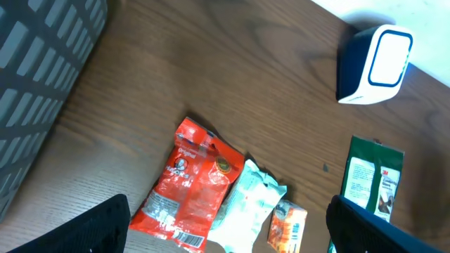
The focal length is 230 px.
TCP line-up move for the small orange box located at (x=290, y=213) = 9.4 cm right, then 19.0 cm down
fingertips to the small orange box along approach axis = 17.3 cm
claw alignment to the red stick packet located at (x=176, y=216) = 6.5 cm left, then 16.4 cm down
